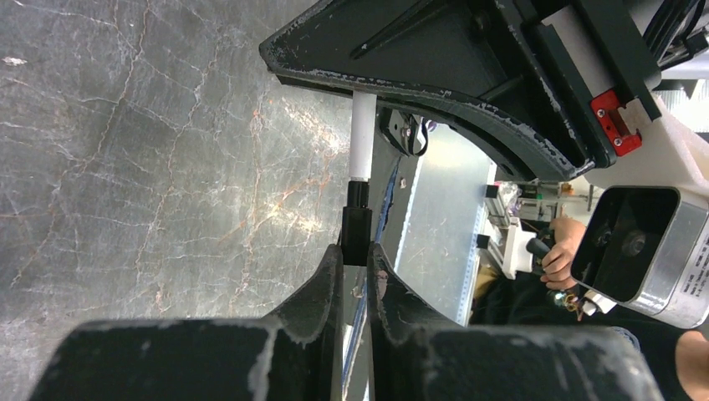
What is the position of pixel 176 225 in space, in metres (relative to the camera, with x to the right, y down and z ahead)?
(-0.091, 0.012, 0.178)

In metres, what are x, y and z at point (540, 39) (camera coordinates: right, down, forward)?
(0.055, -0.050, 0.110)

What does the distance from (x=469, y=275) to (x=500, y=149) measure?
0.640 metres

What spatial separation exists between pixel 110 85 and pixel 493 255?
0.822 meters

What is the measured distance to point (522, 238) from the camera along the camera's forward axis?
100.0 cm

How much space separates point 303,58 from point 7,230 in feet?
0.394

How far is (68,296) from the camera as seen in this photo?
0.142 m

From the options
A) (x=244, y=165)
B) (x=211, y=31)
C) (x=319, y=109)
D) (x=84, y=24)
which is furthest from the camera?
(x=319, y=109)

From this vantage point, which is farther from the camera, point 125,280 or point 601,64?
point 125,280

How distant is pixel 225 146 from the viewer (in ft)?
0.648

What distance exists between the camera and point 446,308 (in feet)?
2.017

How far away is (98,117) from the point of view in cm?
14.3

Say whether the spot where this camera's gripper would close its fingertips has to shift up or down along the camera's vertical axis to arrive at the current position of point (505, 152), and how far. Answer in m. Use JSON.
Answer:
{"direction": "up", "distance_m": 0.039}

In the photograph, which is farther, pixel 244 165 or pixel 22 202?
pixel 244 165

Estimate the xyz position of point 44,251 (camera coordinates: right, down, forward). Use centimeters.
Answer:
(-11.8, 1.9, 13.4)

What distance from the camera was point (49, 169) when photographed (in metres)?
0.132

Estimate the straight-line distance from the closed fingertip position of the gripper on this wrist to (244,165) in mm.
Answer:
98

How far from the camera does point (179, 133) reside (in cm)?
17.4

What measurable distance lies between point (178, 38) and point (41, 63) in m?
0.057

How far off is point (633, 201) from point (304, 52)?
13.3cm

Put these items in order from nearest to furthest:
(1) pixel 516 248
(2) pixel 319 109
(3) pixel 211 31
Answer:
(3) pixel 211 31 → (2) pixel 319 109 → (1) pixel 516 248

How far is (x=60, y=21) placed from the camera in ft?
0.427

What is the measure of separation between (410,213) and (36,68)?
356mm

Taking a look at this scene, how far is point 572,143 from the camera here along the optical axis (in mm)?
115

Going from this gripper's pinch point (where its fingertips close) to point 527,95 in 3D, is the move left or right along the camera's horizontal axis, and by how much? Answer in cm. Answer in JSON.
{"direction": "right", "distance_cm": 5.8}

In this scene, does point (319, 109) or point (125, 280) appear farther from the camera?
point (319, 109)

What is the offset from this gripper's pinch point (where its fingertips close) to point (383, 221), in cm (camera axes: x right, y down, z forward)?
(2.5, 0.2, 22.1)
